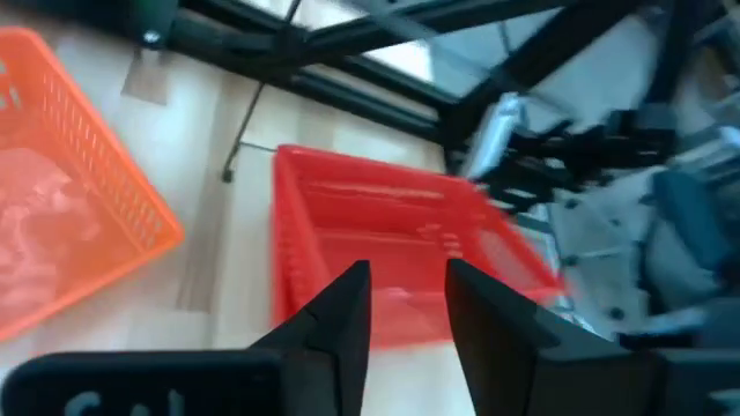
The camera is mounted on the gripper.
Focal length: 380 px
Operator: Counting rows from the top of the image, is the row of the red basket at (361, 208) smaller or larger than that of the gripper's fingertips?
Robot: smaller
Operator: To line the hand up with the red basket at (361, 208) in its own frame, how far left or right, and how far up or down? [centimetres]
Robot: 2.0 cm to the left, 3.7 cm down
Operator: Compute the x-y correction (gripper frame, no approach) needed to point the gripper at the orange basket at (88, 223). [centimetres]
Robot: 19.4 cm to the left, 3.3 cm down
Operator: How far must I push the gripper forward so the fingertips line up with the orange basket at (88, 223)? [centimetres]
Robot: approx. 12.4 cm
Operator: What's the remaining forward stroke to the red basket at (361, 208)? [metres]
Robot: approx. 0.164 m
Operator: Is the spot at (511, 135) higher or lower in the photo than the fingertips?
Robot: higher
